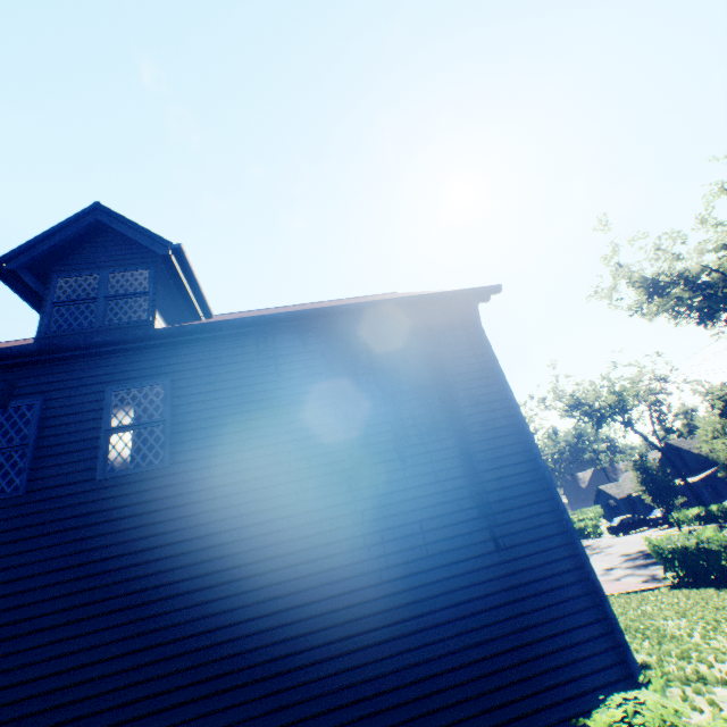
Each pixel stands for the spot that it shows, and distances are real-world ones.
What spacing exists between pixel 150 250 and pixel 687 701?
36.8 feet

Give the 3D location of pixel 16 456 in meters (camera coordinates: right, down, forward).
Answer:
(-5.66, 1.51, 5.93)

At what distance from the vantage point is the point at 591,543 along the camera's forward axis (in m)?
37.5

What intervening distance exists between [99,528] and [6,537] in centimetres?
121

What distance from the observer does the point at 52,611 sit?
4.75 m

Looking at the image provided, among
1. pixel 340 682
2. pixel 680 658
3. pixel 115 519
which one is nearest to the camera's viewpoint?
pixel 340 682

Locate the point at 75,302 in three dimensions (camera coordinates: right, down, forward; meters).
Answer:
(-5.83, -1.23, 7.36)

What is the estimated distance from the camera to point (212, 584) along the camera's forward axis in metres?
5.04

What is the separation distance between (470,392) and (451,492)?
6.26ft

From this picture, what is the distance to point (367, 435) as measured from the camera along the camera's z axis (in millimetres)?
6273

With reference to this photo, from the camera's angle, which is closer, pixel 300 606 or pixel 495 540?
pixel 300 606

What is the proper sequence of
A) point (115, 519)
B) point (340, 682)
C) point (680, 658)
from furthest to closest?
point (680, 658), point (115, 519), point (340, 682)

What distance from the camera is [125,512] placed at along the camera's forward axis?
5.38 metres

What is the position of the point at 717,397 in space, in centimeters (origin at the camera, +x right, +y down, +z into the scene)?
(1394, 132, 1432)

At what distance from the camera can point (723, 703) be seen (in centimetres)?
438

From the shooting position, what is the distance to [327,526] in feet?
18.1

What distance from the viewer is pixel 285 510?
5582mm

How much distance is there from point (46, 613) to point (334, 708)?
154 inches

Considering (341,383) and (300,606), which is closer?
(300,606)

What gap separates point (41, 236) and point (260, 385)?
18.1 feet

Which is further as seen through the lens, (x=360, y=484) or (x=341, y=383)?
(x=341, y=383)

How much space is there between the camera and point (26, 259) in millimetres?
7086

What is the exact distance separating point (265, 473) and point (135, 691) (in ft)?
9.53
